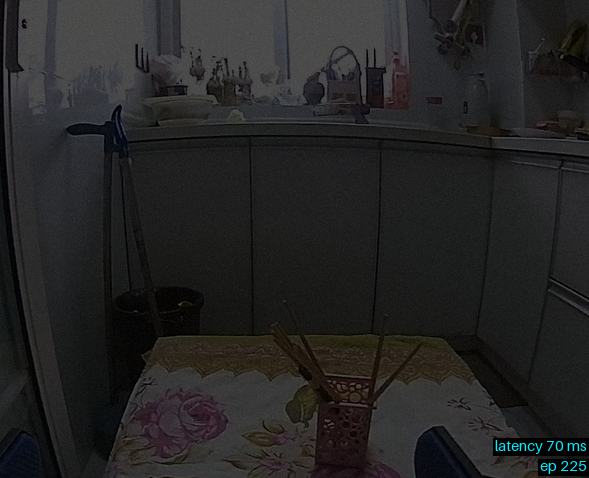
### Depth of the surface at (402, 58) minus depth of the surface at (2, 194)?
The extra depth of the surface at (402, 58) over the surface at (2, 194) is 149 cm.

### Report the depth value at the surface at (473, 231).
Measured from the camera, the surface at (473, 231) is 150 cm away.

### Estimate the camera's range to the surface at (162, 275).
The surface at (162, 275) sits 144 cm from the camera.

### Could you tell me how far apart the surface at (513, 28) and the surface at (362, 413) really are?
The distance from the surface at (513, 28) to the surface at (362, 413) is 180 cm.

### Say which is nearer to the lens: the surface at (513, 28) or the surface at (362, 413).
Between the surface at (362, 413) and the surface at (513, 28), the nearer to the camera turns out to be the surface at (362, 413).

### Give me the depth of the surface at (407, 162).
The surface at (407, 162) sits 144 cm from the camera.

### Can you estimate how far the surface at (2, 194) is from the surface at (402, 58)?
Straight-line distance, the surface at (402, 58) to the surface at (2, 194): 187 cm.

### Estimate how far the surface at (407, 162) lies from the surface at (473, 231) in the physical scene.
Going straight from the surface at (473, 231) to the surface at (407, 162) covers 33 cm.

